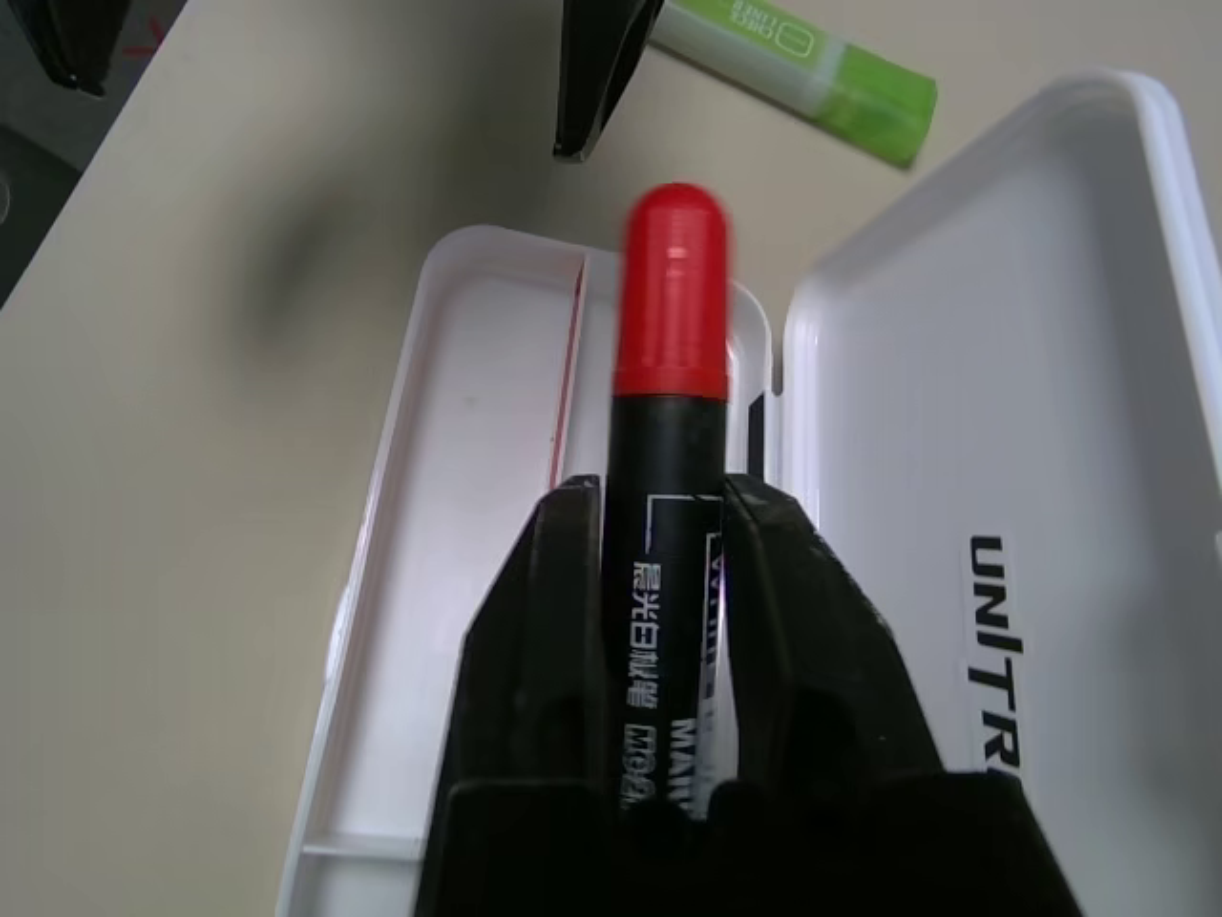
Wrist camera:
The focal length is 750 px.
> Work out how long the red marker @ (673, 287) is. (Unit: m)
0.091 m.
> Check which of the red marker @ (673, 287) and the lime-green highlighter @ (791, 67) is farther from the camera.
That's the lime-green highlighter.
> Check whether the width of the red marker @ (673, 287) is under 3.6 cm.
yes
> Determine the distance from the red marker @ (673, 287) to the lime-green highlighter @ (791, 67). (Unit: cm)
Roughly 14.9 cm.
